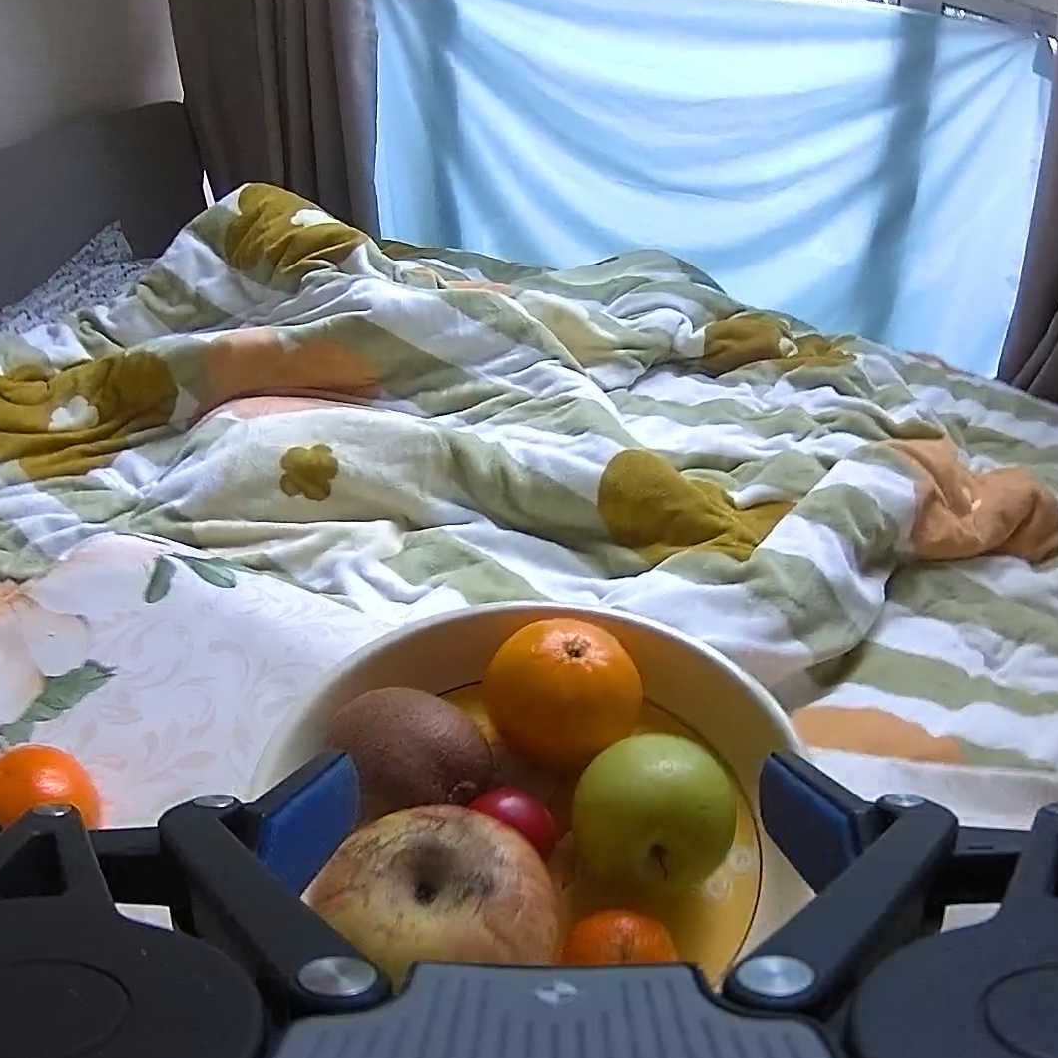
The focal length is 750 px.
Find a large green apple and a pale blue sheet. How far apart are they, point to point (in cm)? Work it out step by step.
Large green apple: pixel (651, 810), depth ≈ 21.7 cm
Pale blue sheet: pixel (839, 162), depth ≈ 110.7 cm
Difference in the image plane ≈ 95.6 cm
Depth difference = 110.7 − 21.7 = 89.0 cm
Straight-line distance = √(difference in the image plane² + depth difference²) = √(95.6² + 89.0²) = 130.6 cm
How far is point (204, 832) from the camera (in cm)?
8.3
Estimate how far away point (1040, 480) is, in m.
0.721
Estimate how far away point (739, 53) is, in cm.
104.5
